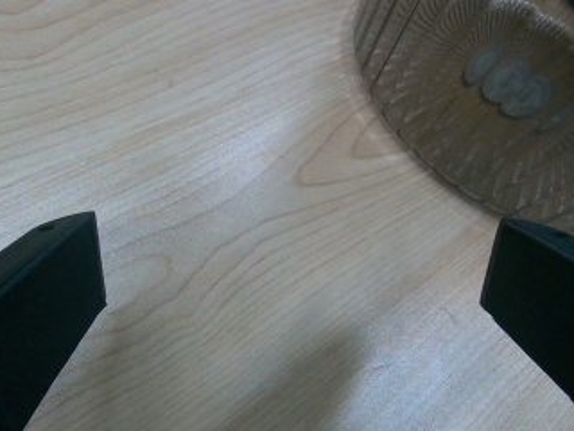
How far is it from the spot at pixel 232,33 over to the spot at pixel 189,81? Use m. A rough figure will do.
0.04 m
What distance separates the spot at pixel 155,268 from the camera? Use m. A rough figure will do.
0.11 m
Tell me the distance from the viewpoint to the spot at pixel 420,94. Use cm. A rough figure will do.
15 cm
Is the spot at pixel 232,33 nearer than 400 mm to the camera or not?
yes
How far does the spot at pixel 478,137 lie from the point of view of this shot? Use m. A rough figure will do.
0.14 m
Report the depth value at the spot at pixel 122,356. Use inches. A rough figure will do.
4 in
